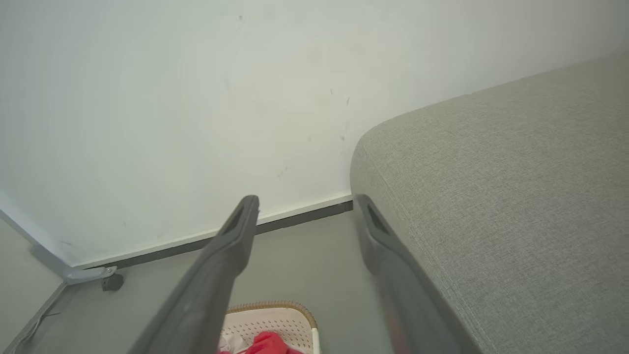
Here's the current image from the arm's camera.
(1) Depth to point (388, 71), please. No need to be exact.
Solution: roughly 56 cm
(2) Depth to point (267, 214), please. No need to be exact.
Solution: roughly 78 cm
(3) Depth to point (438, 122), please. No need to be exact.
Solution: roughly 39 cm
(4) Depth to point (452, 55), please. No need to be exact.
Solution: roughly 55 cm
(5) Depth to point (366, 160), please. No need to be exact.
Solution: roughly 43 cm
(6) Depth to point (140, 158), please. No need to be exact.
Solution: roughly 65 cm
